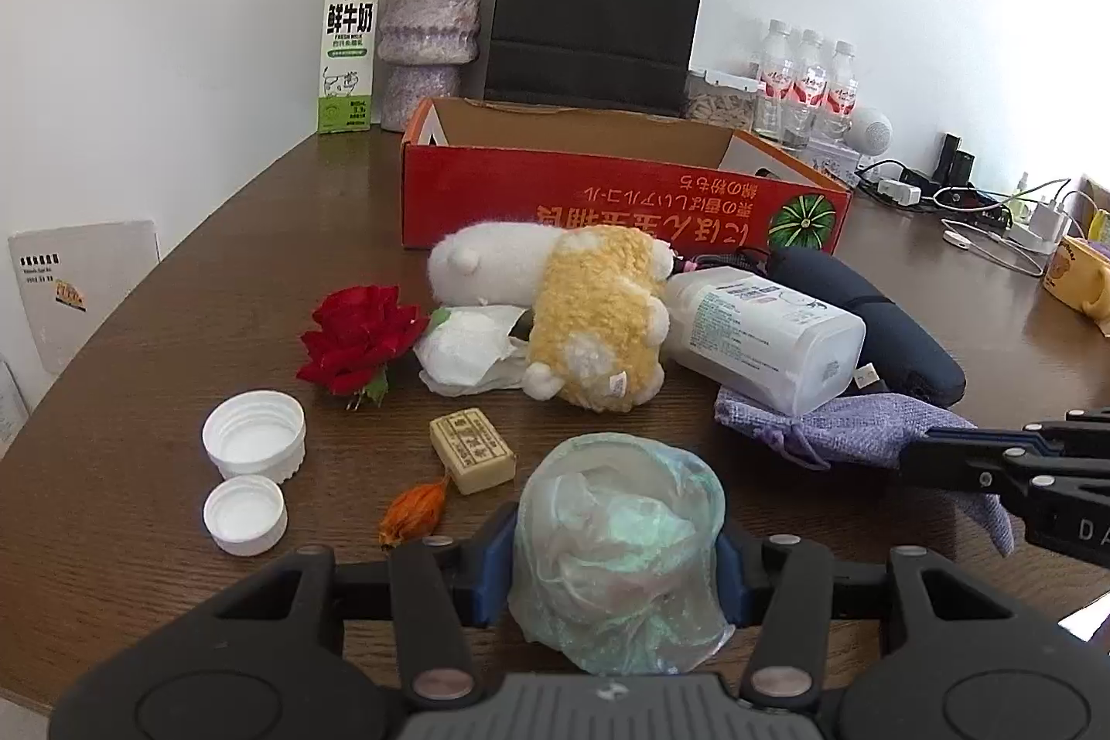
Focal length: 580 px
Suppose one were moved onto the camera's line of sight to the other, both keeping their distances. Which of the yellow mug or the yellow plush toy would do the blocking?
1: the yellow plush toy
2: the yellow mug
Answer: 1
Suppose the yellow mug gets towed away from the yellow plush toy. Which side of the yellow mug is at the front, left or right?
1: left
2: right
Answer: 2
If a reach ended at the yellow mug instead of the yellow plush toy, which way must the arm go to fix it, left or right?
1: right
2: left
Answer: 2
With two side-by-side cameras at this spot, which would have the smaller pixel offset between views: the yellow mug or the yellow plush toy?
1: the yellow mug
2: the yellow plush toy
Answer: 1
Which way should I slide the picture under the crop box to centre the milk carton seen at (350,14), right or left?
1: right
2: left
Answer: 1
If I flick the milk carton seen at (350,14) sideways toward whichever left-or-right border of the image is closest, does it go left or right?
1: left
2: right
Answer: 1
